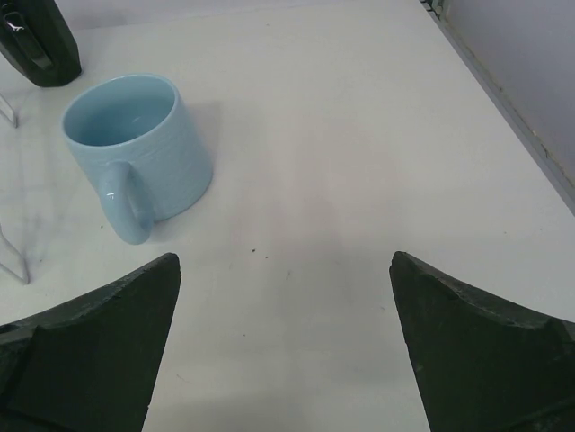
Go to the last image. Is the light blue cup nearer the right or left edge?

left

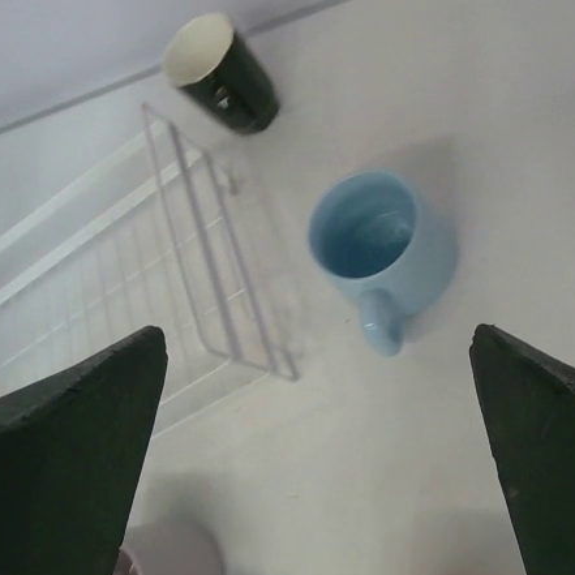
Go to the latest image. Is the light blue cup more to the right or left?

right

